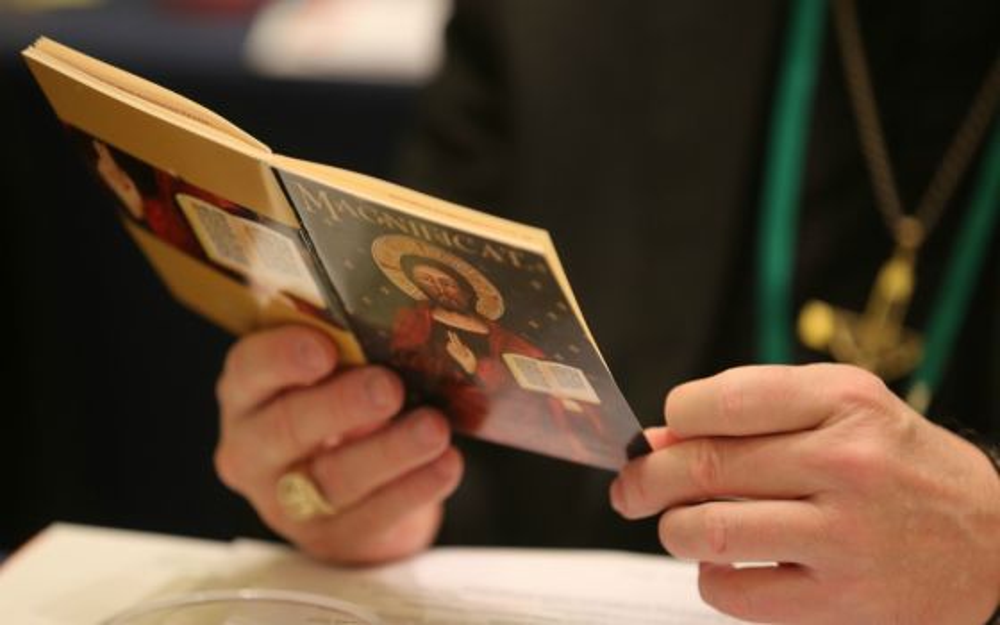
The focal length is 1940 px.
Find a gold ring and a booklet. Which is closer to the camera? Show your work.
Gold ring: at (302, 497), depth ≈ 61.9 cm
Booklet: at (350, 263), depth ≈ 53.7 cm
Depths: 53.7 < 61.9
Answer: booklet
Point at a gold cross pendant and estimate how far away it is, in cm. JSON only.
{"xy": [872, 325], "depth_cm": 78.1}
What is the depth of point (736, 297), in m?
0.80
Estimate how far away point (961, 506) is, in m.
0.54
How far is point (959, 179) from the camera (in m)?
0.80
